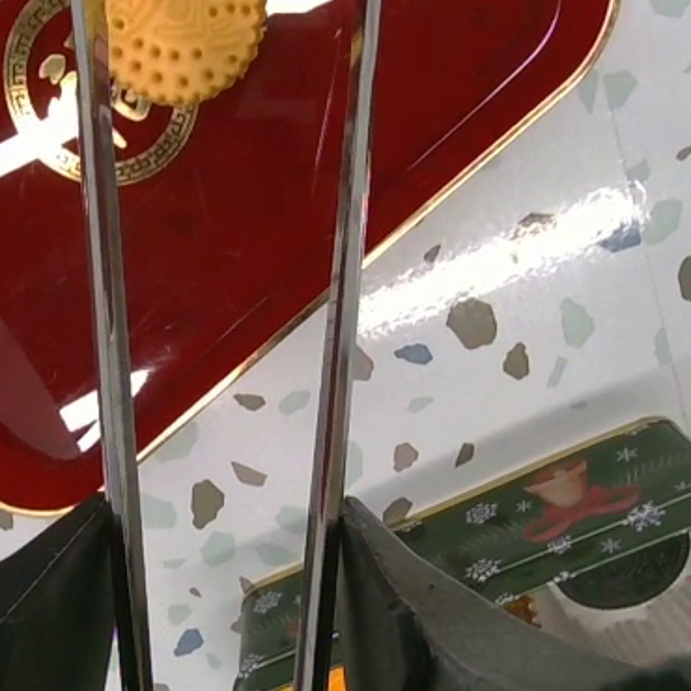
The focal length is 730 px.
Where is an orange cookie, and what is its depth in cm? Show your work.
Location: (185, 6)
Endpoints: (109, 17), (264, 17)
Span in the image = 264 - 109 = 155 px
True span ≈ 4.0 cm
Depth = focal length * true span / span in the image = 730 * 4.0 / 155 = 18.8 cm
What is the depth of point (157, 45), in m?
0.188
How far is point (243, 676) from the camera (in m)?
0.233
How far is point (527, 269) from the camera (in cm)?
22.3
